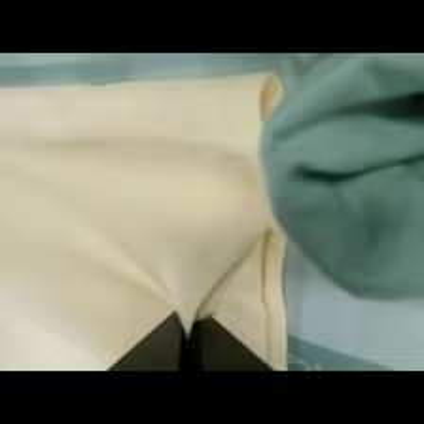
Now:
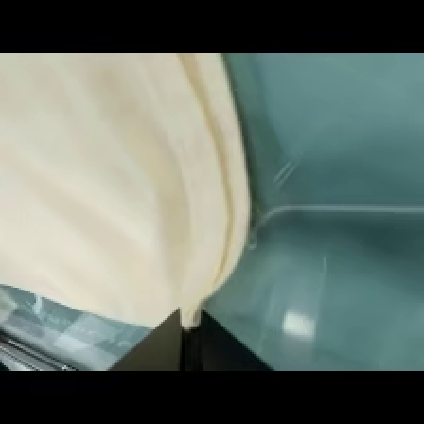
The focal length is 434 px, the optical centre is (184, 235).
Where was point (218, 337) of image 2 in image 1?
on the gripper
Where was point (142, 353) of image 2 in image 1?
on the gripper
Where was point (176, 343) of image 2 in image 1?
on the gripper
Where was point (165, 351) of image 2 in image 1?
on the gripper
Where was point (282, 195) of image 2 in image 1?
out of view
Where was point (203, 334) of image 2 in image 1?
on the gripper
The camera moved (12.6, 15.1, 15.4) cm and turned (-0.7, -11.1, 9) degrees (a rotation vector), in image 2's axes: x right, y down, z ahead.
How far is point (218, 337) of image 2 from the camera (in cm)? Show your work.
Match in image 1: it moves with the camera, so can't triangulate
Depth by eye ≈ 15.6 cm
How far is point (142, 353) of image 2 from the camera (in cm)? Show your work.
Match in image 1: it moves with the camera, so can't triangulate
Depth by eye ≈ 14.3 cm
